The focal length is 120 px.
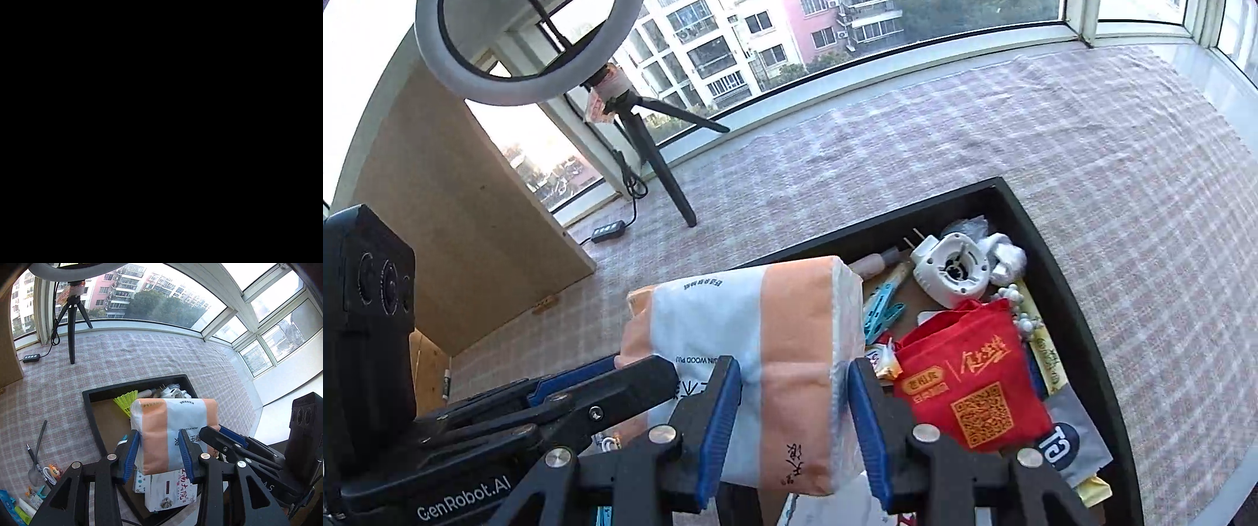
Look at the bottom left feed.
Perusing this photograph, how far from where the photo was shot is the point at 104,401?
288mm

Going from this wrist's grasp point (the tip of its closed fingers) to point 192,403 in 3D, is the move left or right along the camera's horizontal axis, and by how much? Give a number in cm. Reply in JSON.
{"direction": "right", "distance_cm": 3.7}

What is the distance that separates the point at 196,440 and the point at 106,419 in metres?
0.222

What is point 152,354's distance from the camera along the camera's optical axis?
0.443 m

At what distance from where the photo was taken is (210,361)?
2.201 ft

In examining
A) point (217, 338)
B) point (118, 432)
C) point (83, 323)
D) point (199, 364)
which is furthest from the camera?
point (217, 338)

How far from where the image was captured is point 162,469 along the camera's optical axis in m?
0.109

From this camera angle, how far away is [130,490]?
0.231 meters

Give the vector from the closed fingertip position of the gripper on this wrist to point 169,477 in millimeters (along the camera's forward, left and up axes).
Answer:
(94, -20, -127)

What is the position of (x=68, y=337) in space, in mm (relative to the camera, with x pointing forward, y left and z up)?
(224, 232, 159)

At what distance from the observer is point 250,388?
957mm

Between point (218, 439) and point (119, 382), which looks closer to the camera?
point (218, 439)

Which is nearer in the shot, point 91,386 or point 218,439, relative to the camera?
point 218,439

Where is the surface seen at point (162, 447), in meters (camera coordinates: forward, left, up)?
(0.114, -0.003, -0.045)

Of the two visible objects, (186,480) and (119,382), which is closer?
(186,480)

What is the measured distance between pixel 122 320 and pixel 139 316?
0.078 m

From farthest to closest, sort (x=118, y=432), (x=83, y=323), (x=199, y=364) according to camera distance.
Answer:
1. (x=199, y=364)
2. (x=83, y=323)
3. (x=118, y=432)

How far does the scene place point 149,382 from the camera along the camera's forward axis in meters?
0.328

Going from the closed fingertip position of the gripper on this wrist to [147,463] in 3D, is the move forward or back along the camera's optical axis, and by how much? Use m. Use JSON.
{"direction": "back", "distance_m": 0.023}

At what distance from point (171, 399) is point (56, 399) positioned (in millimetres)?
281

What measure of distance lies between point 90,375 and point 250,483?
14.55 inches

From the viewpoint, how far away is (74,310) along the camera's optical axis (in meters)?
0.181

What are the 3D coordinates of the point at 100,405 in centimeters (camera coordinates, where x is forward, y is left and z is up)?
(28.0, 14.6, -1.3)

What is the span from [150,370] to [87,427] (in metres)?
0.265

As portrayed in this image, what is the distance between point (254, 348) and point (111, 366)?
1.469m

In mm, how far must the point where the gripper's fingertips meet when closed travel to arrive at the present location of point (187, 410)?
39

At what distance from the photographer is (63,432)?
213 mm
